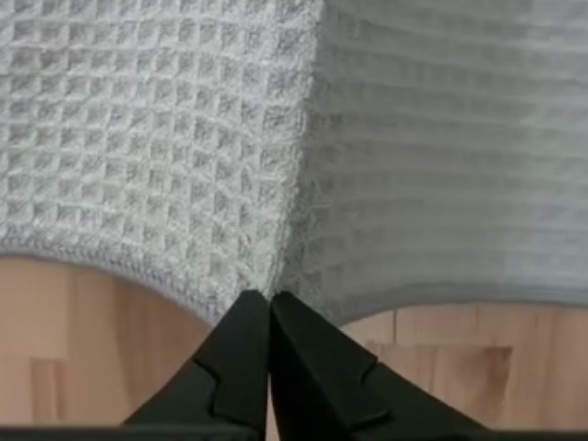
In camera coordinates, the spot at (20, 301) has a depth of 6 inches.
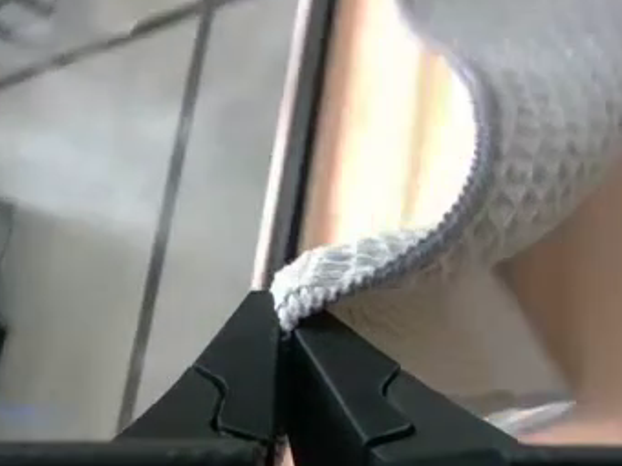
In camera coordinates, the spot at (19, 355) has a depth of 97 inches.
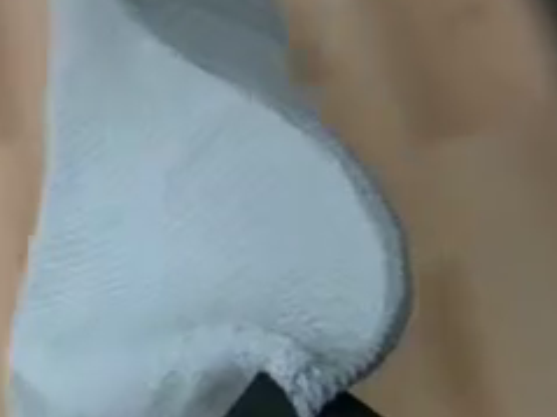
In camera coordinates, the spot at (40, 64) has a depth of 20 inches.
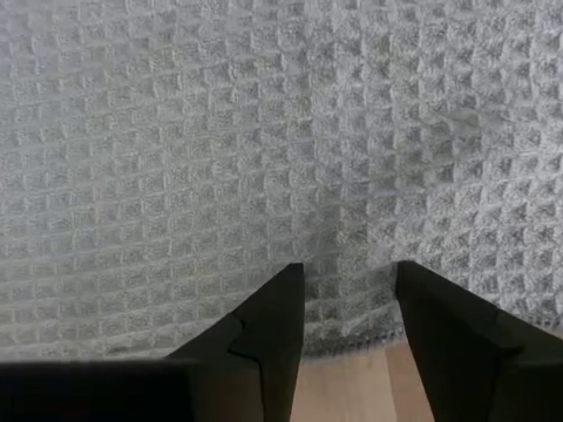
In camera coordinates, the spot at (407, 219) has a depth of 4 inches.
